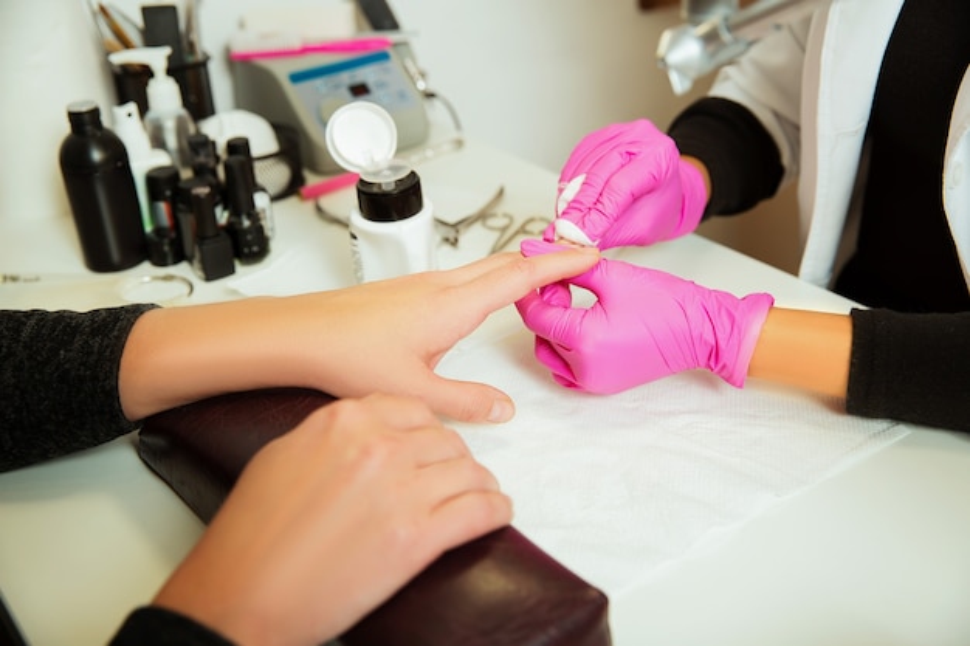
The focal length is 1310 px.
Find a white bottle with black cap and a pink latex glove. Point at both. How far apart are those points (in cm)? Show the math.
White bottle with black cap: at (381, 195), depth: about 102.5 cm
Pink latex glove: at (640, 327), depth: about 97.9 cm
Gap in the image plane: about 22.3 cm
Depth gap = 102.5 - 97.9 = 4.6 cm
Total distance = sqrt(gap in the image plane^2 + depth gap^2) = sqrt(22.3^2 + 4.6^2) = 22.8 cm
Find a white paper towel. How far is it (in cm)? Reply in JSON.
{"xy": [648, 456], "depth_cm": 93.0}
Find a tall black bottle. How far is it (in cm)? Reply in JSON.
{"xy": [101, 192], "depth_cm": 113.9}
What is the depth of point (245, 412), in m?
0.91
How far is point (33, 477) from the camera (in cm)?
94.6
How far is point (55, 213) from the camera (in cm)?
128.9
